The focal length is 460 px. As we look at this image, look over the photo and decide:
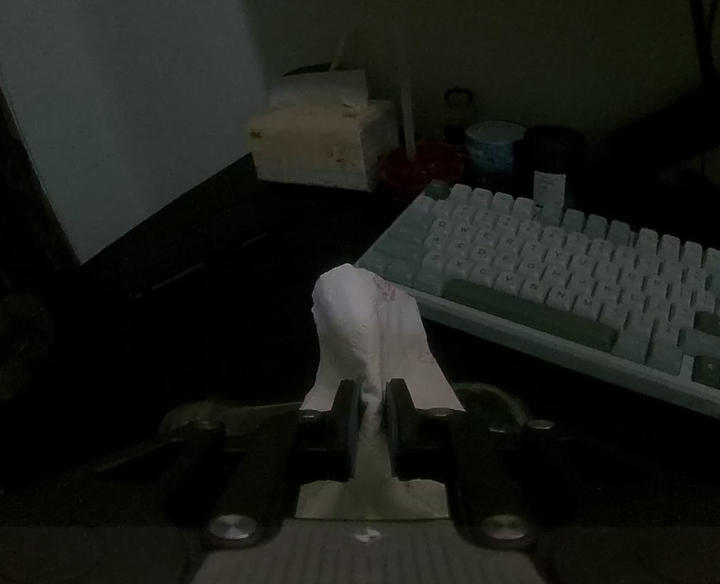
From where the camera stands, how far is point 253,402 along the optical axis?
0.29 metres

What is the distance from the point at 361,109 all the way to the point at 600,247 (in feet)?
0.92

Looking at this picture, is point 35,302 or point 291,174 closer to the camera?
point 35,302

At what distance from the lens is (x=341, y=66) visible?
58.7 centimetres

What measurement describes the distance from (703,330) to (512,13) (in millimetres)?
380

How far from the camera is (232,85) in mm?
724

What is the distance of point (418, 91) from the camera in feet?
1.79

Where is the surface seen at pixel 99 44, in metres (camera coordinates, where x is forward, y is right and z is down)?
(0.833, -0.614, -0.576)

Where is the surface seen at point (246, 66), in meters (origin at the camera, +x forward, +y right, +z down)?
(0.681, -0.189, -0.373)

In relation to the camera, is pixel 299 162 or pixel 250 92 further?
pixel 250 92

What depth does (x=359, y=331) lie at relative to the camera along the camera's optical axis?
15.4 centimetres

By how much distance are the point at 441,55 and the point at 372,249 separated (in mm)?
298

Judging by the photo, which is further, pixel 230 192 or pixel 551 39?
pixel 230 192

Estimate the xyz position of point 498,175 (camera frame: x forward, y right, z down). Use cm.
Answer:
(41.6, 13.3, -11.2)

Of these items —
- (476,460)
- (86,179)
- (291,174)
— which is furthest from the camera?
(86,179)

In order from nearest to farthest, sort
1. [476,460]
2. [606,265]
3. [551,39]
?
[476,460] → [606,265] → [551,39]

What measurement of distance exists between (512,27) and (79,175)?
1.03m

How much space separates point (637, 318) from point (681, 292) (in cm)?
4.5

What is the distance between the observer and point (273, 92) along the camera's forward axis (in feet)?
1.63

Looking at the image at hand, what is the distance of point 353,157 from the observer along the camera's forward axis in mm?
457

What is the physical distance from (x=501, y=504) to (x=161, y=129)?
3.405 feet

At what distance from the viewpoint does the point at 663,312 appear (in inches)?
9.86

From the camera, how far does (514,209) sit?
0.35m
